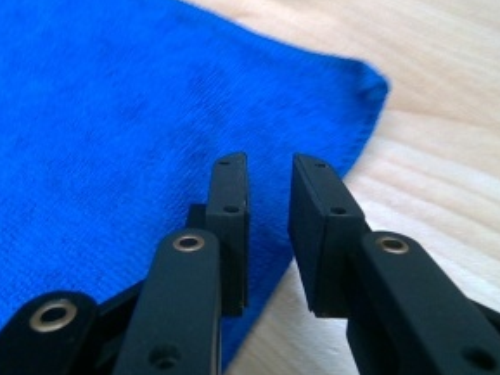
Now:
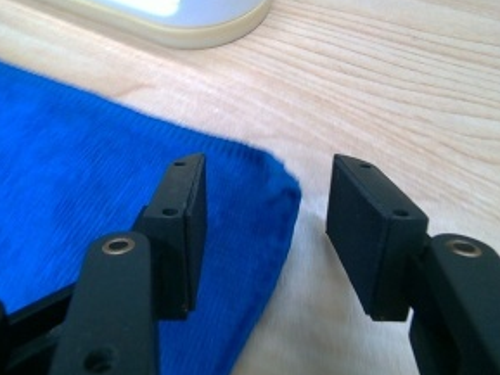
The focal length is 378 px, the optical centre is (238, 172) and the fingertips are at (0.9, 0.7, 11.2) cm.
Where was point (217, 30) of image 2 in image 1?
out of view
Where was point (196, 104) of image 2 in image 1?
[294, 34]
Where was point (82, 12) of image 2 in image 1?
out of view
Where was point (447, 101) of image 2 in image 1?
[496, 62]
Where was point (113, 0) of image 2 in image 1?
out of view
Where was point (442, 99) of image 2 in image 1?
[492, 61]
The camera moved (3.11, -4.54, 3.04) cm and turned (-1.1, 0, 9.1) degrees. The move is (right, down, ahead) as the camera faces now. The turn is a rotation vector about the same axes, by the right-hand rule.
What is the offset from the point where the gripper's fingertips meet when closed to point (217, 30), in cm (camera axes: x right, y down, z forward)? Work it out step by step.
Match in image 1: out of view, so can't triangulate
Depth by eye ≈ 15.2 cm
Right of the camera = (x − centre x) × depth ÷ focal length = (217 − 238) × 15.2 ÷ 378 = -0.8 cm
Down from the camera = (y − centre y) × depth ÷ focal length = (30 − 172) × 15.2 ÷ 378 = -5.7 cm
From the fingertips = (right, down, depth) − fingertips = (-0.8, -5.7, 15.2) − (0.9, 0.7, 11.2) = (-1.7, -6.4, 4.0) cm
Is that point where the fingertips would close? no
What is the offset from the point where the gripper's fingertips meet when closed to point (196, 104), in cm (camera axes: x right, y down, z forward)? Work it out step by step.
Match in image 1: (294, 34)
Lens distortion: small
Corrected for the turn = (294, 34) rotated by (1.1, 0, -9.1) degrees = (271, 19)
Parallax in y = 19 − 104 = -85 px
Pixels from centre = 19 − 172 = -153 px
Depth = (focal length × move down − pixels from centre × move ahead) ÷ parallax = (378 × (-4.54) − (-153) × 3.04) ÷ (-85) = (-1716.12 − (-465.12)) ÷ (-85) = -1251 ÷ (-85) = 14.7 cm
Right of the camera = (x − centre x) × depth ÷ focal length = (196 − 238) × 14.7 ÷ 378 = -1.6 cm
Down from the camera = (y − centre y) × depth ÷ focal length = (104 − 172) × 14.7 ÷ 378 = -2.6 cm
From the fingertips = (right, down, depth) − fingertips = (-1.6, -2.6, 14.7) − (0.9, 0.7, 11.2) = (-2.5, -3.3, 3.5) cm
Is that point where the fingertips would close? no
